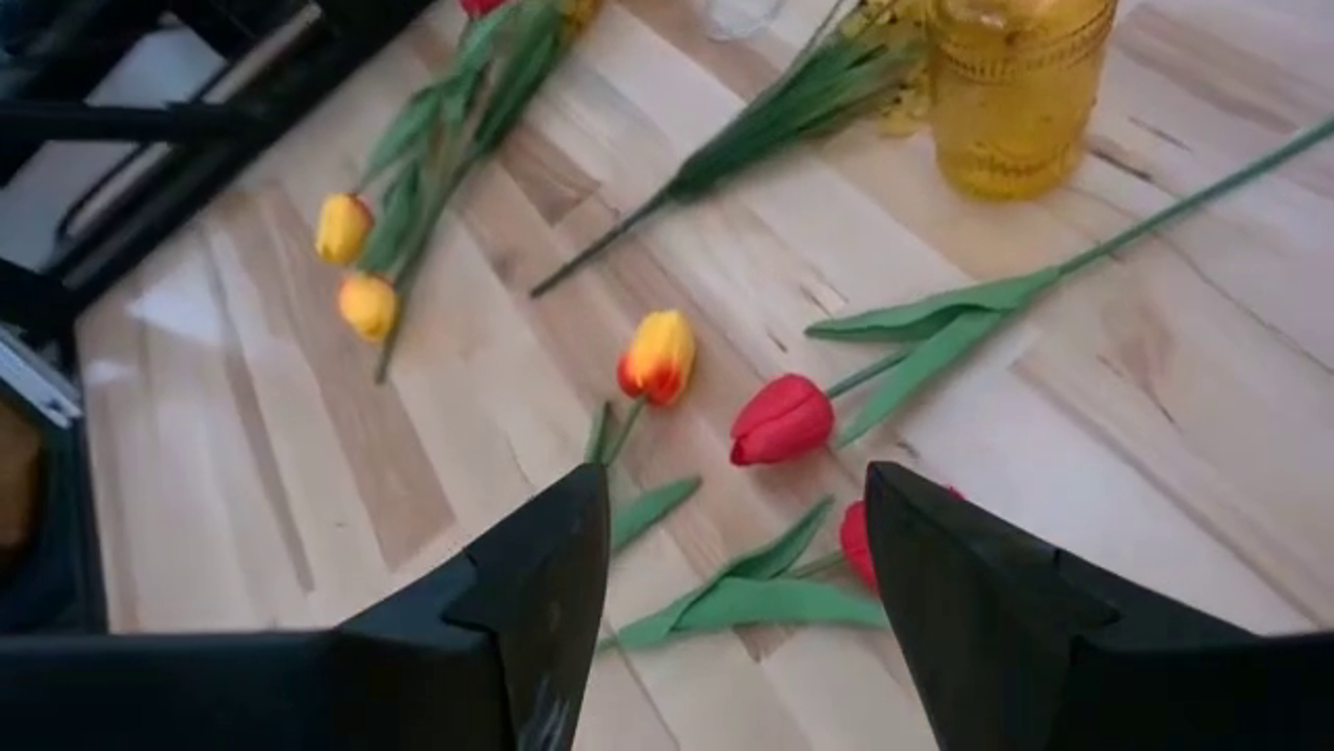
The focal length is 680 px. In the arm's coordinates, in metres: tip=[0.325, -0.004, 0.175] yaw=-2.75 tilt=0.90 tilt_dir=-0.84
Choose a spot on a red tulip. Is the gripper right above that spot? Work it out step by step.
Red tulip: at (786, 420)
Where the gripper would land: (886, 625)
Offset right in the image ~ -0.025 m
Offset up in the image ~ 0.074 m
Image right, in the arm's axes = (cos(yaw), sin(yaw)) = (cos(-2.75), sin(-2.75)) = (-0.924, -0.382)
Image up, in the arm's axes = (-sin(yaw), cos(yaw)) = (0.382, -0.924)
Move = offset right * image right + offset up * image up = -0.025 * (-0.924, -0.382) + 0.074 * (0.382, -0.924) = (0.051, -0.059) m
Target = tip + move = (0.325, -0.004) + (0.051, -0.059) = (0.376, -0.063) m
Distance to move = sqrt(0.051**2 + (-0.059)**2) = 0.078 m
Lined up (within 0.02 m)? 0.078 >= 0.02, so no
